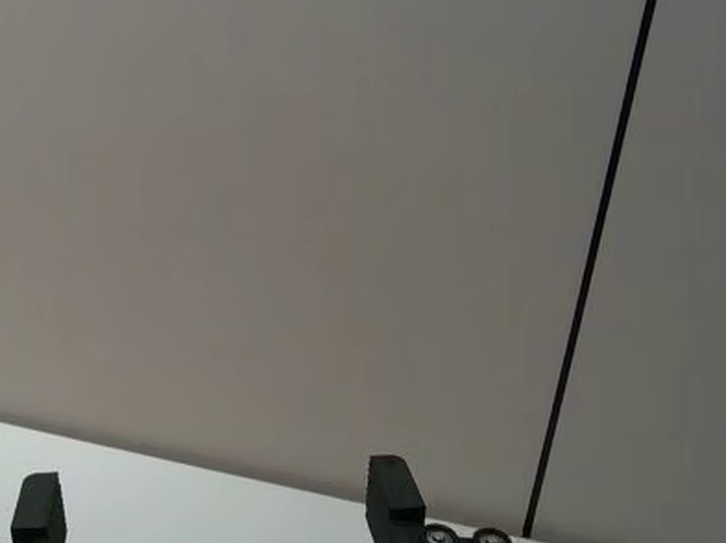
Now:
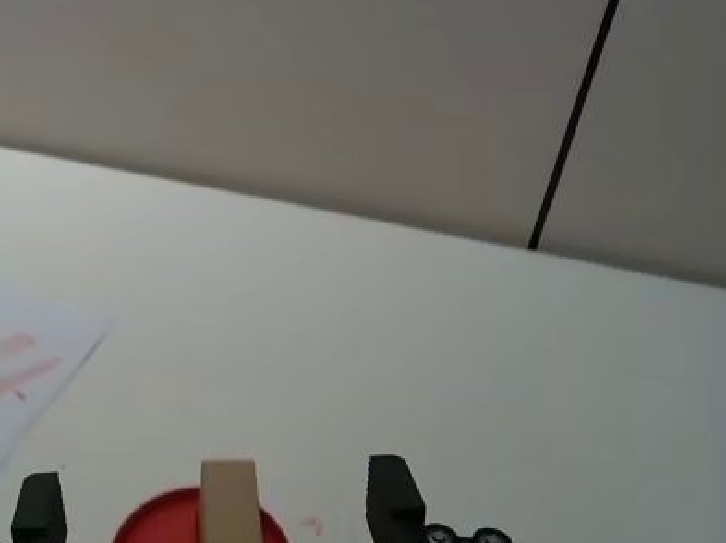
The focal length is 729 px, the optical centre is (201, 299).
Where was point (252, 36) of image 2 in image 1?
[260, 339]
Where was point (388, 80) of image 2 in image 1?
[385, 381]
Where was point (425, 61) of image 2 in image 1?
[418, 367]
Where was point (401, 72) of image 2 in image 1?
[397, 375]
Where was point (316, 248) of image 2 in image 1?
[326, 537]
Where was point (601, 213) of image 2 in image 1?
[588, 502]
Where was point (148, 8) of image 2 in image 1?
[165, 311]
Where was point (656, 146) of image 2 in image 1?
[630, 446]
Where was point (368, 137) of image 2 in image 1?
[368, 429]
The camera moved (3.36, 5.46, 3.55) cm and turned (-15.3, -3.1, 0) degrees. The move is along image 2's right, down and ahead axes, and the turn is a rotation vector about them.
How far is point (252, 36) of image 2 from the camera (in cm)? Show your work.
Match in image 1: (260, 339)
Lens distortion: small
Without the rotation = (260, 339) rotated by (15.3, 3.1, 0) degrees = (302, 142)
Parallax in y = 142 - 36 = 106 px
Pixels from centre = 142 - 299 = -157 px
Depth = (focal length × move down - pixels from centre × move ahead) / parallax = (729 × 5.46 - (-157) × 3.55) / 106 = (3980.34 - (-557.35)) / 106 = 4537.69 / 106 = 42.8 cm
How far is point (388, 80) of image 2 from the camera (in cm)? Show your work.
Match in image 1: (385, 381)
Lens distortion: small
Without the rotation = (385, 381) rotated by (15.3, 3.1, 0) degrees = (429, 185)
Parallax in y = 185 - 80 = 105 px
Pixels from centre = 185 - 299 = -114 px
Depth = (focal length × move down - pixels from centre × move ahead) / parallax = (729 × 5.46 - (-114) × 3.55) / 105 = (3980.34 - (-404.7)) / 105 = 4385.04 / 105 = 41.8 cm
